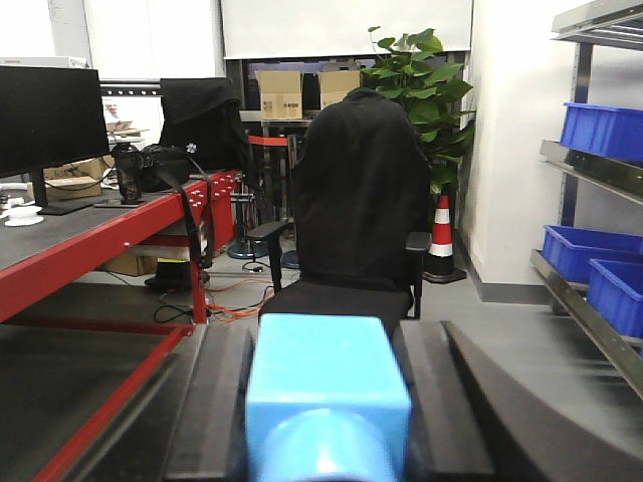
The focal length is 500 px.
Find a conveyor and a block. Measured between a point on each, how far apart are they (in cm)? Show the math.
Conveyor: at (90, 250), depth ≈ 138.6 cm
Block: at (328, 372), depth ≈ 8.5 cm
Gap in the image plane ≈ 63.7 cm
Depth gap = 138.6 - 8.5 = 130.1 cm
Total distance = sqrt(gap in the image plane^2 + depth gap^2) = sqrt(63.7^2 + 130.1^2) = 144.9 cm
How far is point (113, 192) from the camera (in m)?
1.901
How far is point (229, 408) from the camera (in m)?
0.080
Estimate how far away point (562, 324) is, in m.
2.337
